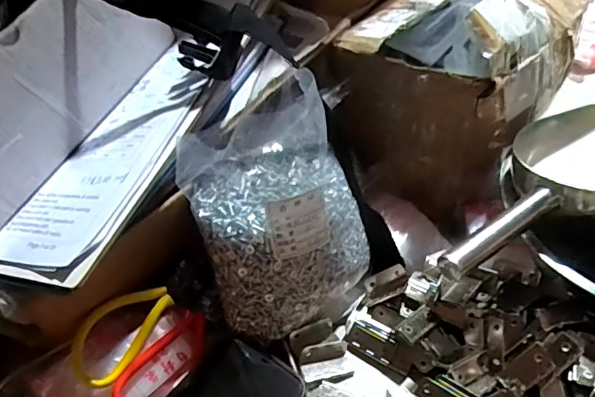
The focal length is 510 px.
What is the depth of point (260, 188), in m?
0.349
